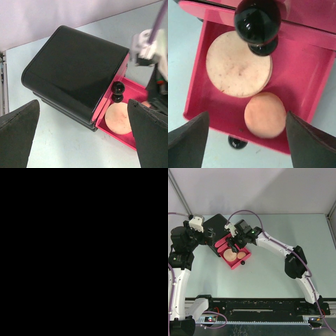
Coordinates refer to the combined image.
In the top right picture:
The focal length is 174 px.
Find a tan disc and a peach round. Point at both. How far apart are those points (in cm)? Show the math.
Tan disc: pixel (237, 64), depth ≈ 23.2 cm
Peach round: pixel (265, 114), depth ≈ 23.3 cm
Difference across the image ≈ 7.7 cm
Depth difference = 23.3 - 23.2 = 0.1 cm
Straight-line distance = √(difference across the image² + depth difference²) = √(7.7² + 0.1²) = 7.7 cm
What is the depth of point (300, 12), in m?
0.110
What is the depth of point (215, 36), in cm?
24.5
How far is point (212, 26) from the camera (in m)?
0.232
